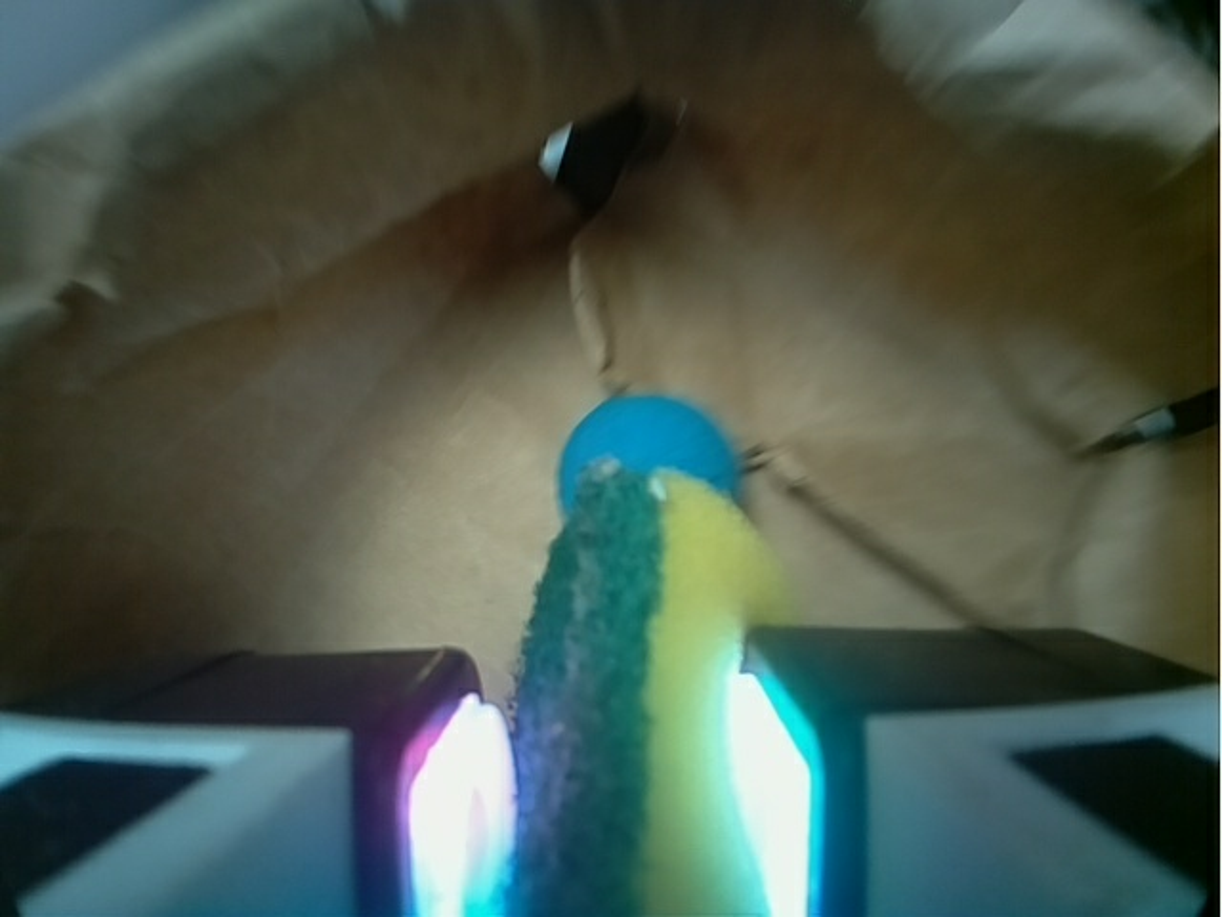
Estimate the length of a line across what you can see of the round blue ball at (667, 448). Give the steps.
True size ≈ 3.7 cm
Edges: (561, 457), (729, 444)
Size in the image = sqrt((729 - 561)^2 + (457 - 444)^2) = 169 px
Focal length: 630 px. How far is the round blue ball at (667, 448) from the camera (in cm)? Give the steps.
Distance from the camera = focal length * true size / size in the image = 630 * 3.7 / 169 = 13.8 cm
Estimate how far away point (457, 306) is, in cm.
17.4
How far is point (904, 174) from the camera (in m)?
0.15
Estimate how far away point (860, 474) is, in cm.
15.5
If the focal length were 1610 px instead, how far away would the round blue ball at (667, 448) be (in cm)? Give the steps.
Distance from the camera = focal length * true size / size in the image = 1610 * 3.7 / 169 = 35.2 cm
